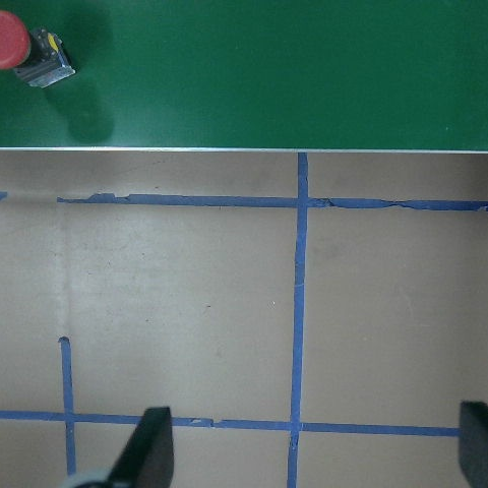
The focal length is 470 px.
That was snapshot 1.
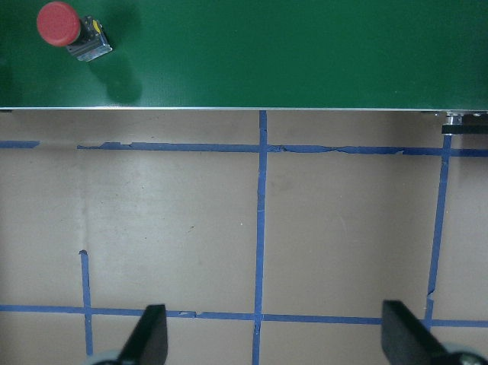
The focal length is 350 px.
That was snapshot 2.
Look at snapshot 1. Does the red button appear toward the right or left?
left
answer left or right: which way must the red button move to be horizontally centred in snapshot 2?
right
